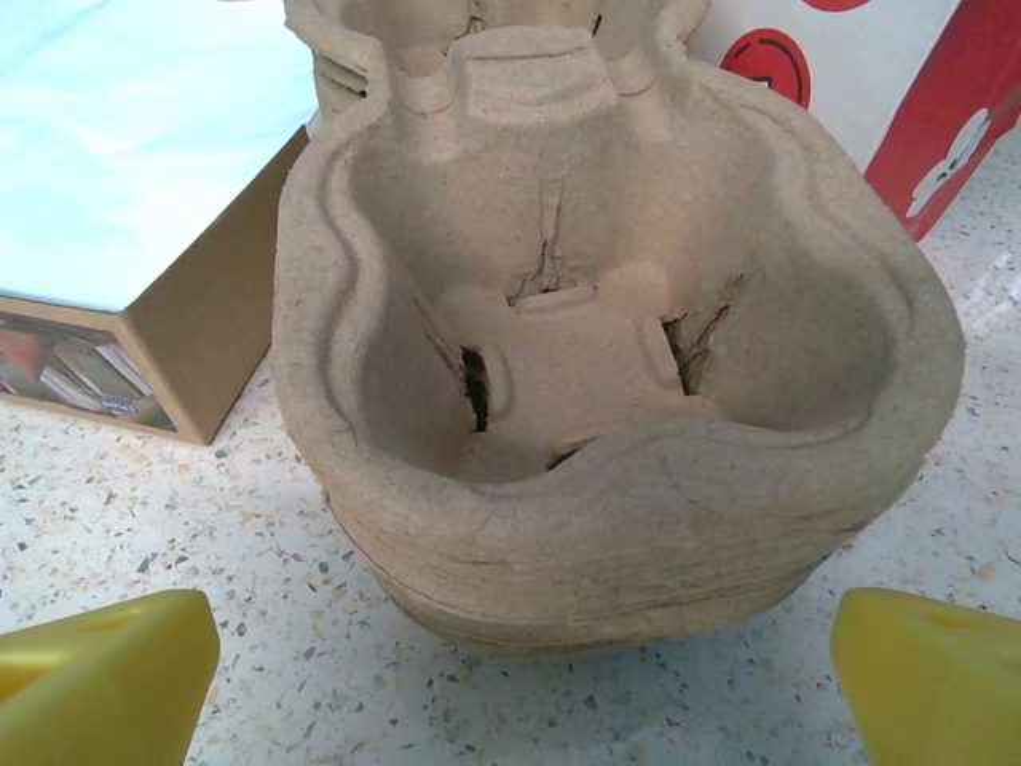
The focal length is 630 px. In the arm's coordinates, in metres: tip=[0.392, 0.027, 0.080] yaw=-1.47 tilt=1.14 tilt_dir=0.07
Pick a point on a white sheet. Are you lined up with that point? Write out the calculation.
White sheet: at (144, 110)
Spot straight below the gripper: (522, 621)
Error right in the image ≈ -0.147 m
Error up in the image ≈ 0.209 m
Image right, in the arm's axes = (cos(yaw), sin(yaw)) = (cos(-1.47), sin(-1.47)) = (0.101, -0.995)
Image up, in the arm's axes = (-sin(yaw), cos(yaw)) = (0.995, 0.101)
Move = error right × image right + error up × image up = -0.147 × (0.101, -0.995) + 0.209 × (0.995, 0.101) = (0.193, 0.167) m
Goal = tip + move = (0.392, 0.027) + (0.193, 0.167) = (0.585, 0.194) m
Distance to move = √(0.193² + 0.167²) = 0.255 m
Lined up (within 0.02 m)? 0.255 ≥ 0.02, so no
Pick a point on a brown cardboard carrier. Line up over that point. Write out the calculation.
Brown cardboard carrier: at (618, 351)
Spot straight below the gripper: (522, 621)
Error right in the image ≈ 0.025 m
Error up in the image ≈ 0.070 m
Image right, in the arm's axes = (cos(yaw), sin(yaw)) = (cos(-1.47), sin(-1.47)) = (0.101, -0.995)
Image up, in the arm's axes = (-sin(yaw), cos(yaw)) = (0.995, 0.101)
Move = error right × image right + error up × image up = 0.025 × (0.101, -0.995) + 0.070 × (0.995, 0.101) = (0.072, -0.018) m
Goal = tip + move = (0.392, 0.027) + (0.072, -0.018) = (0.464, 0.009) m
Distance to move = √(0.072² + (-0.018)²) = 0.074 m
Lined up before moving (within 0.02 m)? 0.074 ≥ 0.02, so no
